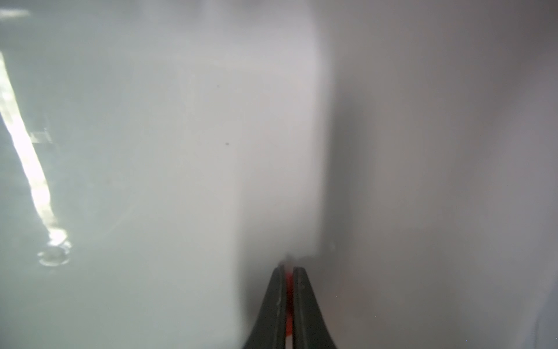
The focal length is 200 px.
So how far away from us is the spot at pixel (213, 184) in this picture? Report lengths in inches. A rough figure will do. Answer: 3 inches
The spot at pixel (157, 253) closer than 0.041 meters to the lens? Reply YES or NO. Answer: NO
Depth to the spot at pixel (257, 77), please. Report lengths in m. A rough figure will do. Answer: 0.07 meters
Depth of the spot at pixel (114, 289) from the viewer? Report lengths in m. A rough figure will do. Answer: 0.08 meters
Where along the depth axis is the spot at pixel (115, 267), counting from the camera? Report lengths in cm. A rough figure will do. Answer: 8 centimeters
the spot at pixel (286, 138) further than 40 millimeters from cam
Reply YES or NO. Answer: YES
